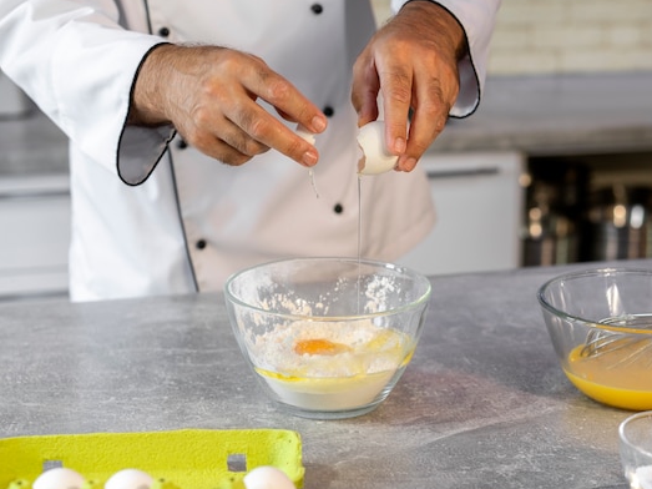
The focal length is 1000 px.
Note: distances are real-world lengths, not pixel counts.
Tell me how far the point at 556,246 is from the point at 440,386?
1.58 metres

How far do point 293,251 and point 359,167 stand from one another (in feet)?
1.78

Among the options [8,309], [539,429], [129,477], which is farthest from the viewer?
[8,309]

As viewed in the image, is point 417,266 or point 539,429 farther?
point 417,266

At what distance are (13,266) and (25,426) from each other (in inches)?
53.3

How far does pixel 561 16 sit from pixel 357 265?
6.63 feet

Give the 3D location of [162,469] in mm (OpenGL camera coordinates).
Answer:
(-146, -201, -891)

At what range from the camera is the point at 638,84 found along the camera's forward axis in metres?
2.95

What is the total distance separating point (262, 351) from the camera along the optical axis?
3.36 feet

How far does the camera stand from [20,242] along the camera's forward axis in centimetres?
227

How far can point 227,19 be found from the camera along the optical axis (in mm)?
1517

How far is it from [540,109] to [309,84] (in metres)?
1.18

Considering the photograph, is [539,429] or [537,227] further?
[537,227]

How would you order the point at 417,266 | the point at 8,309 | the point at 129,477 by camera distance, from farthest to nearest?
the point at 417,266, the point at 8,309, the point at 129,477

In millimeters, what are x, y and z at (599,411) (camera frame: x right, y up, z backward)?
(284, -173, -1038)

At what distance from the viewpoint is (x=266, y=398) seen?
107 centimetres

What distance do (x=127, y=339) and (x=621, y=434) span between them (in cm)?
63

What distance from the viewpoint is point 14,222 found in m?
2.26

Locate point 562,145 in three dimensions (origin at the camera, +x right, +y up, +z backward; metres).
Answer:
(0.58, 0.24, -2.46)

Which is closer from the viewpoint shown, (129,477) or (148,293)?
(129,477)

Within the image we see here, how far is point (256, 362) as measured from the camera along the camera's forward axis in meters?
1.03

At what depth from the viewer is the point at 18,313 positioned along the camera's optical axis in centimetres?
133

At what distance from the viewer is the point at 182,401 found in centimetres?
106
